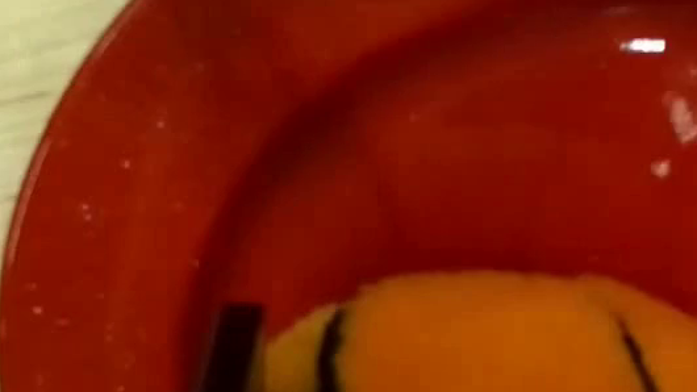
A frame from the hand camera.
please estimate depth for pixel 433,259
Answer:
Its depth is about 7.8in.
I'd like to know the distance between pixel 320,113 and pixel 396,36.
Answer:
Roughly 0.8in.
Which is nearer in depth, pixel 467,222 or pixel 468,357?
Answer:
Pixel 468,357 is closest.
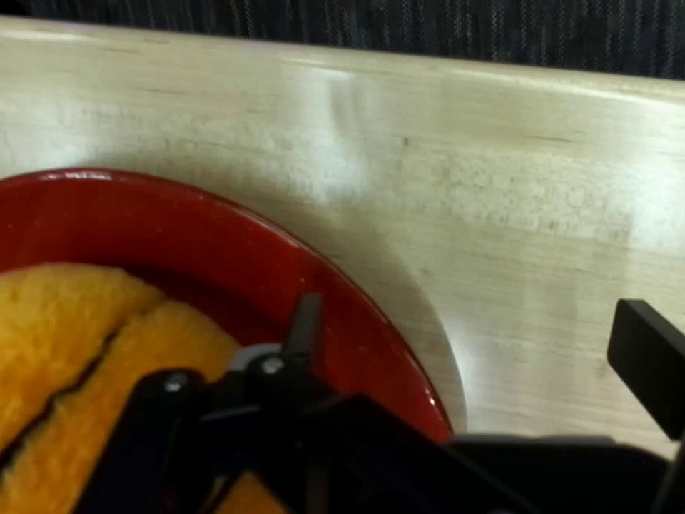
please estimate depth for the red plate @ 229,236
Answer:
Its depth is about 7.0in.
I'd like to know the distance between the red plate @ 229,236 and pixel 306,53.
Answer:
Roughly 2.6in.
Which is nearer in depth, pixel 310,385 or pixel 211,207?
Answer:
Pixel 310,385 is closest.
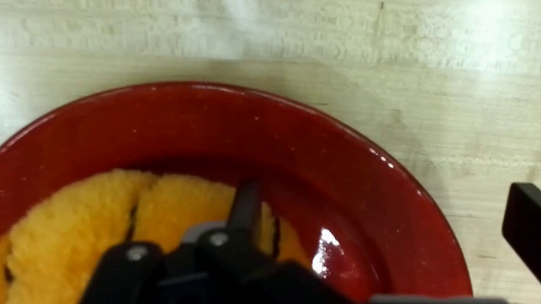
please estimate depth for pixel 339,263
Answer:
Its depth is about 8.6in.
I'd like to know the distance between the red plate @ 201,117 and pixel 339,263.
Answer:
Roughly 3.9in.
